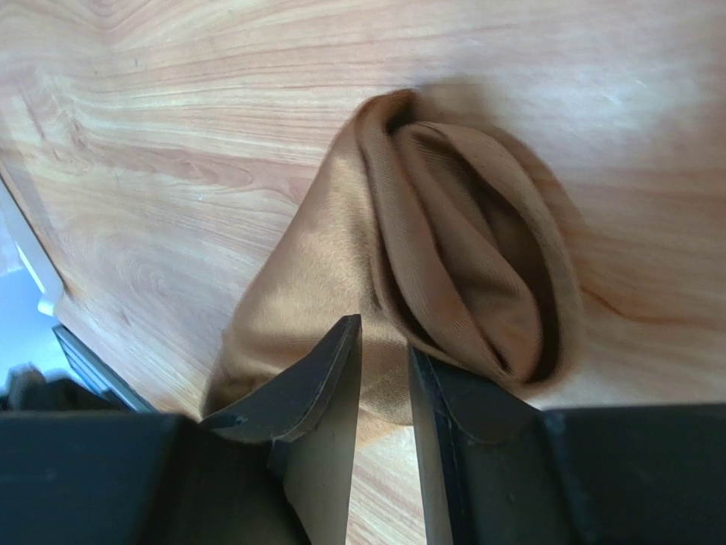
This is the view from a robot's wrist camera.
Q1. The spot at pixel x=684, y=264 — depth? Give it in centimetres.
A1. Roughly 9.2 cm

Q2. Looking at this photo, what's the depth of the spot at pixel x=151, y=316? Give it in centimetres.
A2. Roughly 37.4 cm

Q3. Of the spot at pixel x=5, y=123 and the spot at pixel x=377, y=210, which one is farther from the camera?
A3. The spot at pixel x=5, y=123

